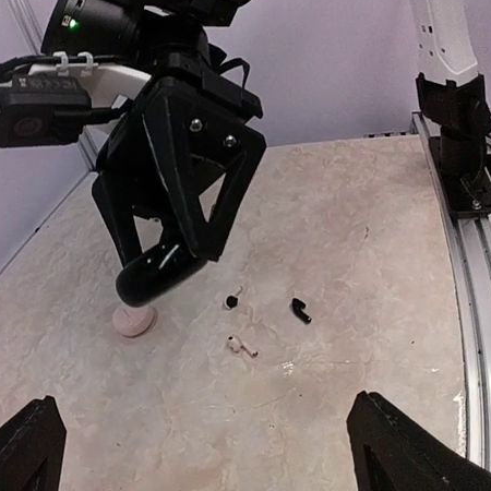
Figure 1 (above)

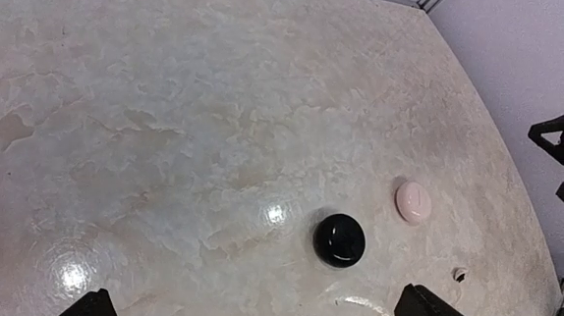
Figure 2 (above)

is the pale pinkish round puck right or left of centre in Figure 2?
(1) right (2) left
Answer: 1
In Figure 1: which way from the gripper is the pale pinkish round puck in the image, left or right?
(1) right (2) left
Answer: 2
